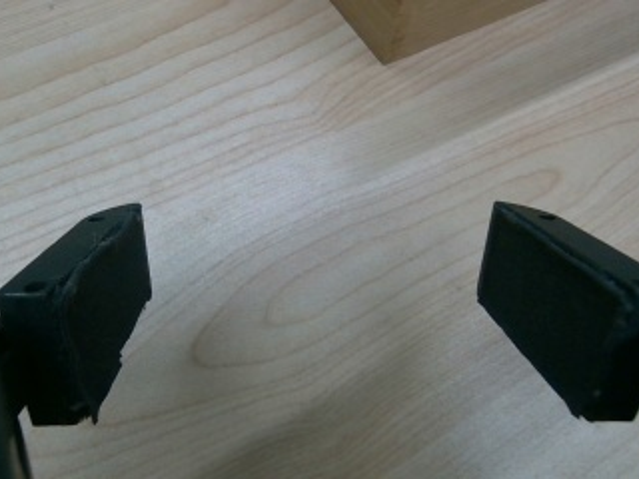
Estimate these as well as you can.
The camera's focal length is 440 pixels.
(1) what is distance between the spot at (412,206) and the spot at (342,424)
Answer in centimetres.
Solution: That's roughly 6.7 centimetres.
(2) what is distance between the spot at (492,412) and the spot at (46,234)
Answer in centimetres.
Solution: That's roughly 13.4 centimetres.
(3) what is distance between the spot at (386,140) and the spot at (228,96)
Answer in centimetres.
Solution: That's roughly 5.6 centimetres.
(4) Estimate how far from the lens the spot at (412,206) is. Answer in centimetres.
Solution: Approximately 13.7 centimetres.
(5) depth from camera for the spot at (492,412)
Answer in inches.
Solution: The depth is 4.5 inches.
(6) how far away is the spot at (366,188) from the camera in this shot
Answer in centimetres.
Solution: The spot at (366,188) sits about 13.8 centimetres away.
